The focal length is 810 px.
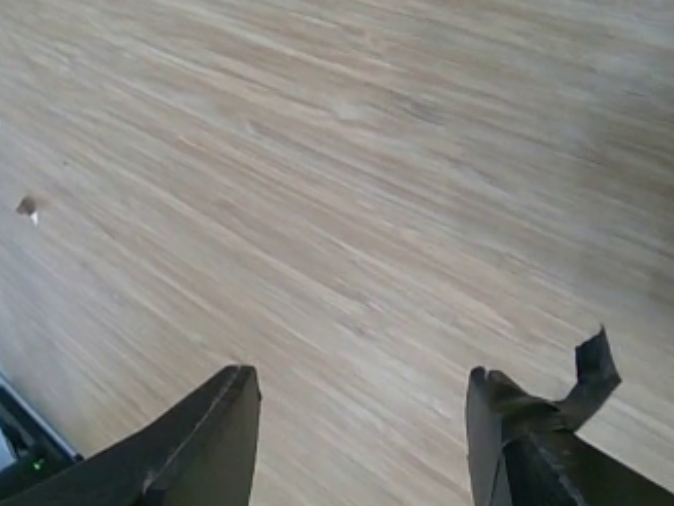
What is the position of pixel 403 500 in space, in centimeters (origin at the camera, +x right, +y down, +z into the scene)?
(2.1, 7.9, 25.1)

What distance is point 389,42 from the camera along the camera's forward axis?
0.559 ft

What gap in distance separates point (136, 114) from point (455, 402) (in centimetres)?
14.3

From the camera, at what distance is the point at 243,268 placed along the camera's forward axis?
26.3 centimetres

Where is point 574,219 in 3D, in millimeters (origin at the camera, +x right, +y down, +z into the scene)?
(46, -6, 154)

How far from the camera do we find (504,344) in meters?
0.184

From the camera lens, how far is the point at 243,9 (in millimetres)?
203

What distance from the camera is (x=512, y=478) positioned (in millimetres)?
108

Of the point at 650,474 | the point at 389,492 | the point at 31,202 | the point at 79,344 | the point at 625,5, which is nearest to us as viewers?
the point at 625,5

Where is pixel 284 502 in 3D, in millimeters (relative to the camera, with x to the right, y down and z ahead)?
(-21, 102, 325)

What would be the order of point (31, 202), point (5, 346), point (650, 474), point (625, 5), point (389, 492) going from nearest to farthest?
point (625, 5), point (650, 474), point (389, 492), point (31, 202), point (5, 346)

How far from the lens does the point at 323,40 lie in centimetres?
18.6

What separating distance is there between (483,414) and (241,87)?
121 mm

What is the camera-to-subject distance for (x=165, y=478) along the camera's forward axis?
3.51 inches

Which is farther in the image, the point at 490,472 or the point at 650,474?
the point at 650,474

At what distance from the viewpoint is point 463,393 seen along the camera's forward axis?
204 millimetres

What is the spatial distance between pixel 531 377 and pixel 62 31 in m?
0.202

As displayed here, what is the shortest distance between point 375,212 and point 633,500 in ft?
0.402

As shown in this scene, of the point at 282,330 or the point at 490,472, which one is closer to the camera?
the point at 490,472

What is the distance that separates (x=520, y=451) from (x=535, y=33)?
77 mm

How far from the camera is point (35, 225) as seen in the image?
402 mm

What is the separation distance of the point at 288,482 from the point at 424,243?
159mm

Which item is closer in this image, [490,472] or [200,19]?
[490,472]
